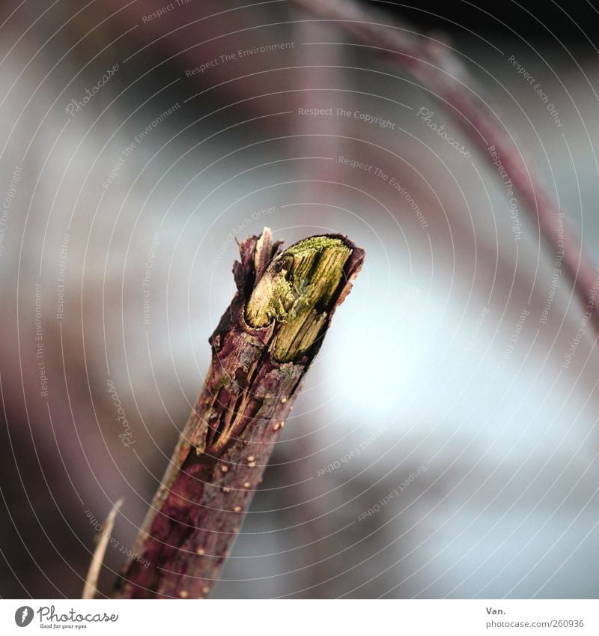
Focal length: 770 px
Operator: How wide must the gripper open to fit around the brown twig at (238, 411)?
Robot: 10mm
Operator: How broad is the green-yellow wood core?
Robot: 8mm
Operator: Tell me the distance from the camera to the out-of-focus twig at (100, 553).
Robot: 118mm
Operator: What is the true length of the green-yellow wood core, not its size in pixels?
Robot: 14mm
